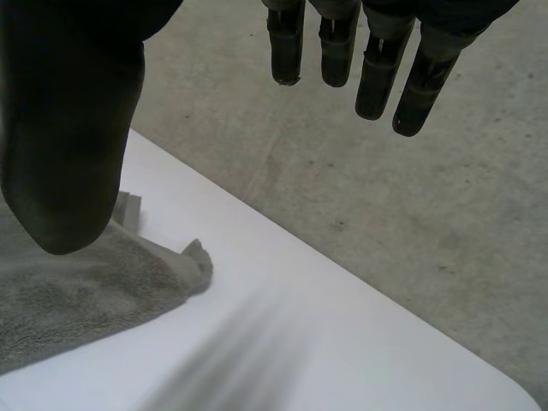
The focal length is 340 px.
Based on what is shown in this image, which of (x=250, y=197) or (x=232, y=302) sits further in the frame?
(x=250, y=197)

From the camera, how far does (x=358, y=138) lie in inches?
25.11

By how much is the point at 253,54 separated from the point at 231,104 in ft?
0.37

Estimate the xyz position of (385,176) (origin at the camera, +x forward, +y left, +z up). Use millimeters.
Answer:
(631, -215, 48)

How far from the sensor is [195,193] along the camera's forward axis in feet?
2.27

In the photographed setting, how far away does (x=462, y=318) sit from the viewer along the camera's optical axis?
24.41 inches

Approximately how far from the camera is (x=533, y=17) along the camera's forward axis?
50.8cm

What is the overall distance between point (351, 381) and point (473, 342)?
308mm

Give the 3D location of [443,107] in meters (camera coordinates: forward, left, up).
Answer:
(0.574, -0.295, 0.163)

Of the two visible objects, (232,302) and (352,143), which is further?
(352,143)

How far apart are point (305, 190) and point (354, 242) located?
14.4 cm

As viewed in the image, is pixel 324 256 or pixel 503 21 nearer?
pixel 503 21

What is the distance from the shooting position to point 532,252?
560mm

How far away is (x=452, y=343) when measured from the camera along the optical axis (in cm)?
61.9

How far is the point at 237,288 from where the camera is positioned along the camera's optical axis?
1.674 ft

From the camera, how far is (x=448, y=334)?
633mm

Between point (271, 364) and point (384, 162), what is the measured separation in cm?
40.3

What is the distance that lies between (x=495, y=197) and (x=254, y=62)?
1.685 feet

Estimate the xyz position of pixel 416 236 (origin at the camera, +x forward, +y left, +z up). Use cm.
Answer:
(62.7, -27.1, -6.3)

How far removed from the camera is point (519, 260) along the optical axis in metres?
0.57

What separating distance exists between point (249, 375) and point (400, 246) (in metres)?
0.38
